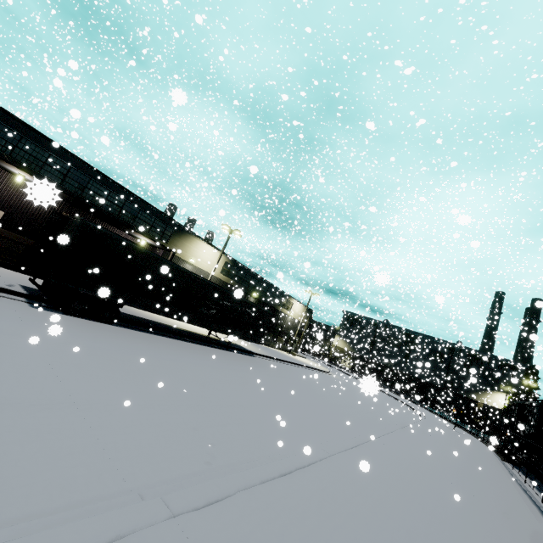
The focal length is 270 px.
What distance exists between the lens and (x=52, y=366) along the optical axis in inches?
249

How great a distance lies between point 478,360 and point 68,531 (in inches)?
3103

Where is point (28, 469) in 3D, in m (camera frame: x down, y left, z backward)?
(2.46, 3.02, -3.38)

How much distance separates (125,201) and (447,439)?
96.9 ft

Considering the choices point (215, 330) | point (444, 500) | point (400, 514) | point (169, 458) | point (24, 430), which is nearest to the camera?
point (24, 430)

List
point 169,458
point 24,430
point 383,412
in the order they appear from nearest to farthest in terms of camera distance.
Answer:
point 24,430 → point 169,458 → point 383,412

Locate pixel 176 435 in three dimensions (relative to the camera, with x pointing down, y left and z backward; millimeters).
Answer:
(3359, 1935, -5555)

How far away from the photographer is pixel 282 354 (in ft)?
107

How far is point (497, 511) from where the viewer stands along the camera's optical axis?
8320 mm

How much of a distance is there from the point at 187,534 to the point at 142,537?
527 millimetres

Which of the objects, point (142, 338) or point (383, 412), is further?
point (383, 412)

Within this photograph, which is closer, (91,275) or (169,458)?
(169,458)

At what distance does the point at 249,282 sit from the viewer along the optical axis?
110 ft

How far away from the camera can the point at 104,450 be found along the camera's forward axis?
4250 millimetres

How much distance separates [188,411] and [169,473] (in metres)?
2.63

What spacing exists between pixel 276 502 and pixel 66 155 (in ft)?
72.1

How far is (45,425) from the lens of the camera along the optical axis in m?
4.25

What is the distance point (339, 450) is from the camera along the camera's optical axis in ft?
25.3

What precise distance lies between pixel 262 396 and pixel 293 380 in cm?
804

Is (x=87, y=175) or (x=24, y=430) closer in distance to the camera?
(x=24, y=430)

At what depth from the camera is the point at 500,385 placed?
58.2m

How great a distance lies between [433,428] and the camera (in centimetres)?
2191

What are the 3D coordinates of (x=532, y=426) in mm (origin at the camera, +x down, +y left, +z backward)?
(10943, -18438, -19188)
